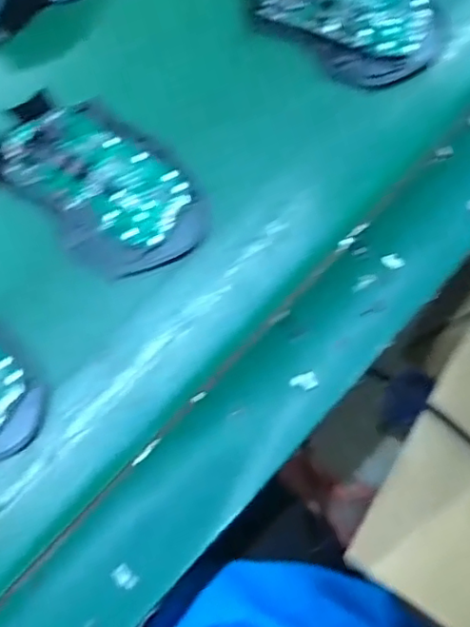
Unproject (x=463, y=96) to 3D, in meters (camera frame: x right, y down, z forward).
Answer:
(0.126, -0.119, 0.314)

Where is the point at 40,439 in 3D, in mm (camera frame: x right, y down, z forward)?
(-93, 60, 284)

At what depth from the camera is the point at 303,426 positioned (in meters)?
0.284

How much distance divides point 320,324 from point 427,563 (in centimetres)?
15.6

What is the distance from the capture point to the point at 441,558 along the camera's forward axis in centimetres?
33.1

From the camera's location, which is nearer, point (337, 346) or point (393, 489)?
point (337, 346)

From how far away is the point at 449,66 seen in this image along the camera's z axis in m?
0.315

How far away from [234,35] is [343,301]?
0.526ft

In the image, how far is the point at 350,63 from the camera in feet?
1.034

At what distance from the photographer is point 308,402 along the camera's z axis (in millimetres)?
285

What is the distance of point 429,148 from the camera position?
310 millimetres

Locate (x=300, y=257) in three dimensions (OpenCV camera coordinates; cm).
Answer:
(3.3, -2.9, 29.7)

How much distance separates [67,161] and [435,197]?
194 millimetres

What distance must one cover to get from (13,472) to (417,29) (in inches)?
12.28

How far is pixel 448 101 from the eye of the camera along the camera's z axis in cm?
31.3

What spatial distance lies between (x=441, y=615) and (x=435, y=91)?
28.7 centimetres

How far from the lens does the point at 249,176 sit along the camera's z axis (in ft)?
0.995

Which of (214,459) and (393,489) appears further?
(393,489)

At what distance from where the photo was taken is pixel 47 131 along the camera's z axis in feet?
0.996

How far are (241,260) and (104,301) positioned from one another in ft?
0.240
